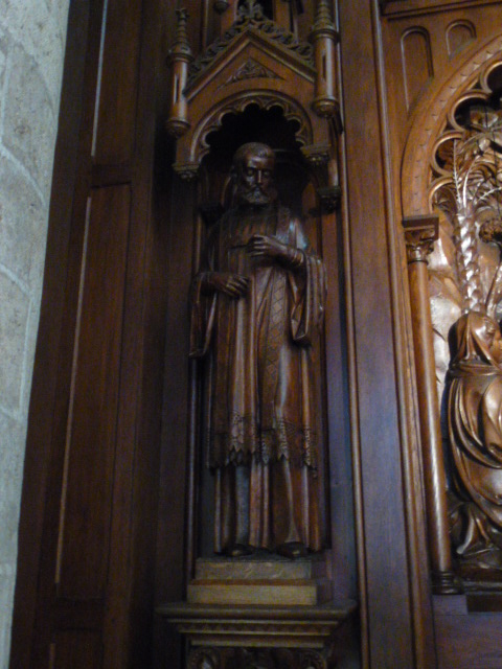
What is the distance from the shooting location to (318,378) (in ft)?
9.48

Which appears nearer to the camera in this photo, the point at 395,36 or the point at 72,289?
the point at 72,289

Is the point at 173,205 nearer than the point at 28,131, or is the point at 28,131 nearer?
the point at 28,131

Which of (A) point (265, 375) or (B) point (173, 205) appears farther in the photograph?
(B) point (173, 205)

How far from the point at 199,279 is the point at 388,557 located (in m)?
1.19

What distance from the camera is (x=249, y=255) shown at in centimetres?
290

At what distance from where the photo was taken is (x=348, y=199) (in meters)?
3.02

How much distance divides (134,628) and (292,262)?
1.36m

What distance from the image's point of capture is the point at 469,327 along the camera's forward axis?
3076mm

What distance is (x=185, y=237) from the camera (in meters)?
3.24

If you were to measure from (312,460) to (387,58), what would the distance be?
1905mm

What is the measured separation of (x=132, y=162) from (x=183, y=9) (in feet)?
2.35

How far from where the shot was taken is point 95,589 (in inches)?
99.9

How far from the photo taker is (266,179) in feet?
9.88

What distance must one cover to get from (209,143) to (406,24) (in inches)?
42.5

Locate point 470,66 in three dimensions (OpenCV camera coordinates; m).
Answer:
(0.96, -1.17, 3.39)

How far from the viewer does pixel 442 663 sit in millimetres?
2506

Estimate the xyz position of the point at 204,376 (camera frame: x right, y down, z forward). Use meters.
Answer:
(-0.18, 0.17, 3.05)

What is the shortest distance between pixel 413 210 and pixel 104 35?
1544 millimetres

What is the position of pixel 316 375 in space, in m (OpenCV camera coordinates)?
(0.24, 0.15, 2.88)

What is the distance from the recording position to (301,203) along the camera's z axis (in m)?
3.28
